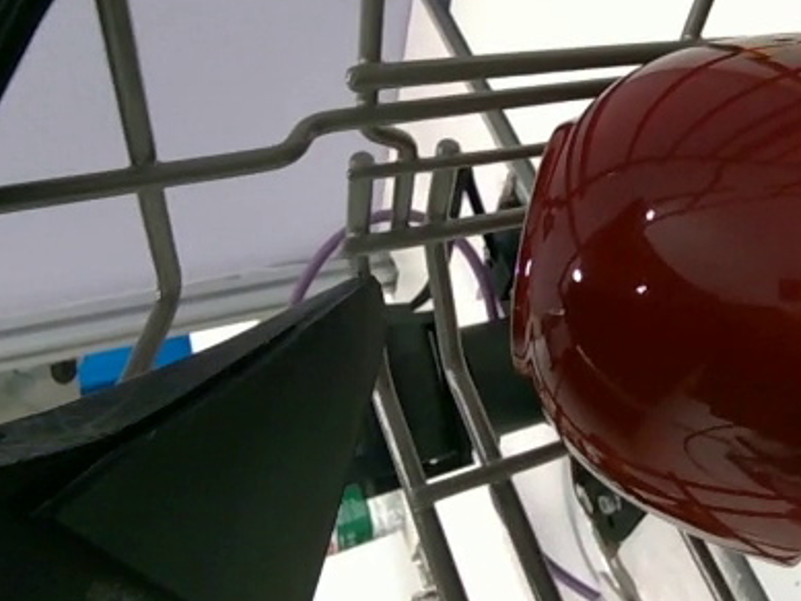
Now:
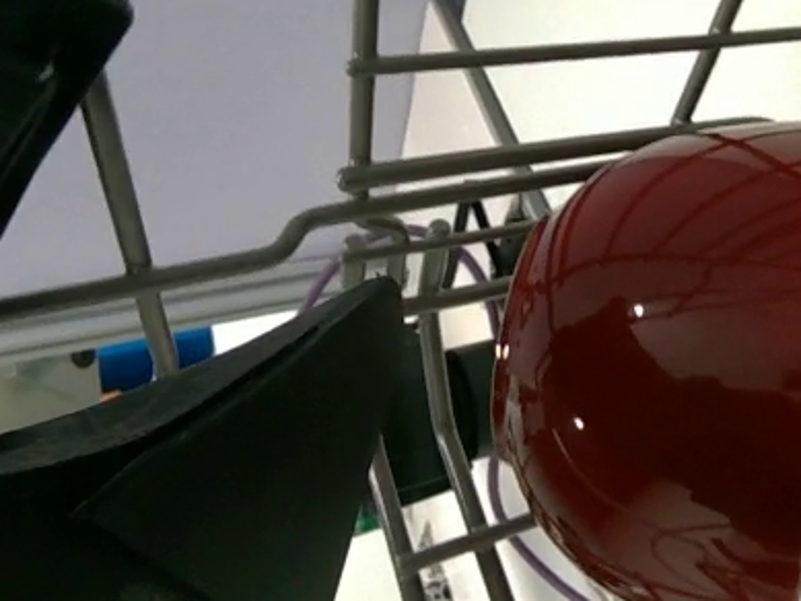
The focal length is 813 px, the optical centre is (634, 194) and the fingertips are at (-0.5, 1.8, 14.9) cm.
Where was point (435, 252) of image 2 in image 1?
[443, 172]
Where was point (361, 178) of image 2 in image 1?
[371, 77]
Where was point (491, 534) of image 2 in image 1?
[507, 465]
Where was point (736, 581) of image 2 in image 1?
[767, 474]
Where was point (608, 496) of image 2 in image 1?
[638, 401]
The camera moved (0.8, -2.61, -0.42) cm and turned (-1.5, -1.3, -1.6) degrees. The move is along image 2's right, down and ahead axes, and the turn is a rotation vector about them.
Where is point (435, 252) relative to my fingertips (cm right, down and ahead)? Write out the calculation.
In image 1: (443, 172)
Lens distortion: small
With the camera's turn undone = (443, 172) rotated by (1.5, 1.3, 1.6) degrees = (463, 146)
Parallax in y = 146 - 252 = -106 px
Pixels from centre = 146 - 194 = -48 px
Depth = (focal length * move down - pixels from centre * move ahead) / parallax = (813 * (-2.61) - (-48) * (-0.42)) / (-106) = (-2121.93 - 20.16) / (-106) = -2142.09 / (-106) = 20.2 cm
Right of the camera = (x - centre x) * depth / focal length = (435 - 634) * 20.2 / 813 = -4.9 cm
Down from the camera = (y - centre y) * depth / focal length = (252 - 194) * 20.2 / 813 = 1.4 cm
From the fingertips = (right, down, depth) - fingertips = (-4.9, 1.4, 20.2) - (-0.5, 1.8, 14.9) = (-4.4, -0.4, 5.3) cm
Would the fingertips close on that exact spot? no
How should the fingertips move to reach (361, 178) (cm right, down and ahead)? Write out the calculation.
In image 1: (371, 77)
Lens distortion: small
With the camera's turn undone = (371, 77) rotated by (1.5, 1.3, 1.6) degrees = (394, 49)
Parallax in y = 49 - 178 = -129 px
Pixels from centre = 49 - 194 = -145 px
Depth = (focal length * move down - pixels from centre * move ahead) / parallax = (813 * (-2.61) - (-145) * (-0.42)) / (-129) = (-2121.93 - 60.9) / (-129) = -2182.83 / (-129) = 16.9 cm
Right of the camera = (x - centre x) * depth / focal length = (361 - 634) * 16.9 / 813 = -5.7 cm
Down from the camera = (y - centre y) * depth / focal length = (178 - 194) * 16.9 / 813 = -0.3 cm
From the fingertips = (right, down, depth) - fingertips = (-5.7, -0.3, 16.9) - (-0.5, 1.8, 14.9) = (-5.2, -2.1, 2.0) cm
Would the fingertips close on that exact spot? no
